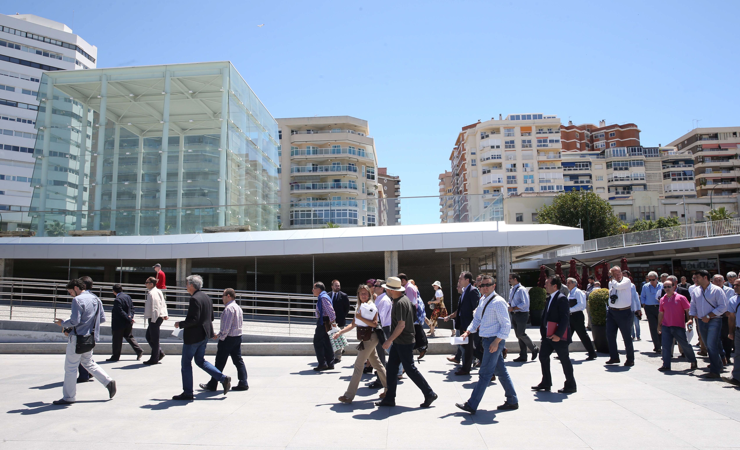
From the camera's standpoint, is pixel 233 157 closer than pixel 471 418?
No

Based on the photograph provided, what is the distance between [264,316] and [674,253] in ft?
101

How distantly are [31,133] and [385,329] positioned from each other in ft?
262

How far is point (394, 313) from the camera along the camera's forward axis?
608 centimetres

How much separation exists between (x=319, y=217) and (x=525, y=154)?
220ft

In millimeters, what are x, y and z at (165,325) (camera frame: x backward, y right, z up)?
(-12828, -5321, -2623)

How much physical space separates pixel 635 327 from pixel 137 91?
22.8m

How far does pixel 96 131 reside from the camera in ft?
75.5

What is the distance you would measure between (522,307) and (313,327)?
6.84 metres

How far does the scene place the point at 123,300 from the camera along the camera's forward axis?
9.43m

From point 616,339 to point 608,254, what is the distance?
33.5 meters

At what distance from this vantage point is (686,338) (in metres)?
8.22

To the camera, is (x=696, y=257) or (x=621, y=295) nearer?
(x=621, y=295)

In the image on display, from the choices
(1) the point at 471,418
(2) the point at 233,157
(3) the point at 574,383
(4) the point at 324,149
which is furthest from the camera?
(4) the point at 324,149

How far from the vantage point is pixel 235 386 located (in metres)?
7.40

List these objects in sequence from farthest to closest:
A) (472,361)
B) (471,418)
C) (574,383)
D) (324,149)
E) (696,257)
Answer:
(324,149), (696,257), (472,361), (574,383), (471,418)

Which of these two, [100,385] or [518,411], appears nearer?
[518,411]

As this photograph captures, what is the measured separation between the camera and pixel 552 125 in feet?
260

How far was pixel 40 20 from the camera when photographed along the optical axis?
253 feet

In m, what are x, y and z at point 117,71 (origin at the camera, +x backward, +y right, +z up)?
(-23.39, -12.02, 7.31)

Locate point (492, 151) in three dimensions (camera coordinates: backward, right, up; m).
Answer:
(-79.56, 19.76, 11.89)

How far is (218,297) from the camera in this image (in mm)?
15953

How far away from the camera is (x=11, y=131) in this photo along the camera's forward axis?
221 feet
